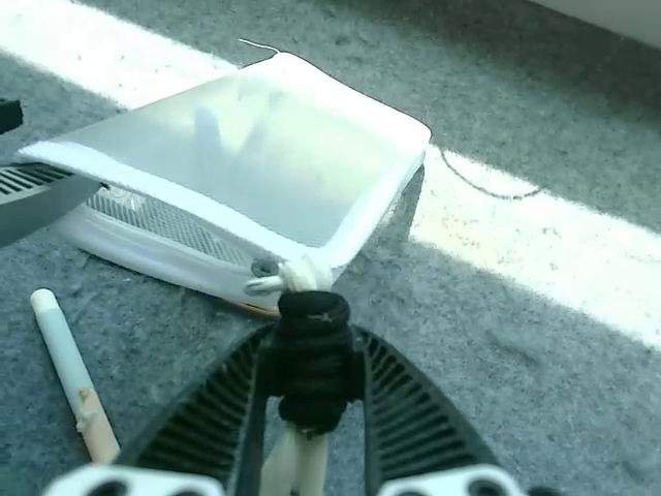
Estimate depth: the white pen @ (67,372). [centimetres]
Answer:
22.7
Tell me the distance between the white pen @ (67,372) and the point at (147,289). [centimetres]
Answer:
5.5
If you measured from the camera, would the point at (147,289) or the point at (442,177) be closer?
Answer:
point at (147,289)
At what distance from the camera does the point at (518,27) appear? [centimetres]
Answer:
40.1
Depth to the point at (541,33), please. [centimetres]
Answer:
40.1
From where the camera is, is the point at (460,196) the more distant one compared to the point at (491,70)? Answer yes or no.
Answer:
No
